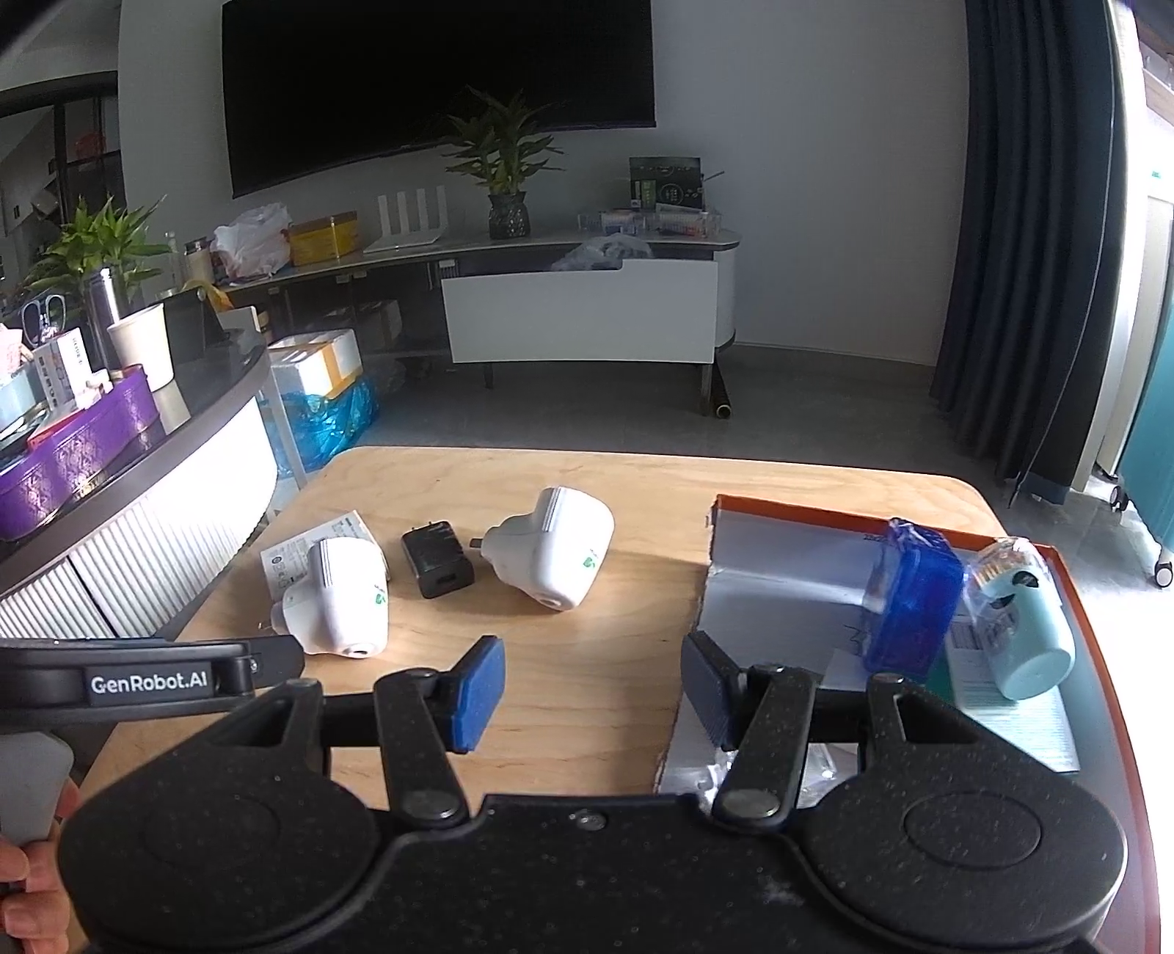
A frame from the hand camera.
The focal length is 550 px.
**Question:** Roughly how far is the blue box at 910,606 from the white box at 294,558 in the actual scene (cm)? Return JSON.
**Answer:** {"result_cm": 33.2}

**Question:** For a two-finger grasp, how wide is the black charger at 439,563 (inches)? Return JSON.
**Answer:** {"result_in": 1.3}

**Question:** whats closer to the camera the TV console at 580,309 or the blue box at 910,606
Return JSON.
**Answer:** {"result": "blue box"}

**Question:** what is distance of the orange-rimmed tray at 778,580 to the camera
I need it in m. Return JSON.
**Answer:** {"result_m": 0.304}

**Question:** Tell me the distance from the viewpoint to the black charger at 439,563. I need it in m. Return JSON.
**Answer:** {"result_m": 0.306}

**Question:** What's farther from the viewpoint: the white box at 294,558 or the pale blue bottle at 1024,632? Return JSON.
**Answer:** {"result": "white box"}

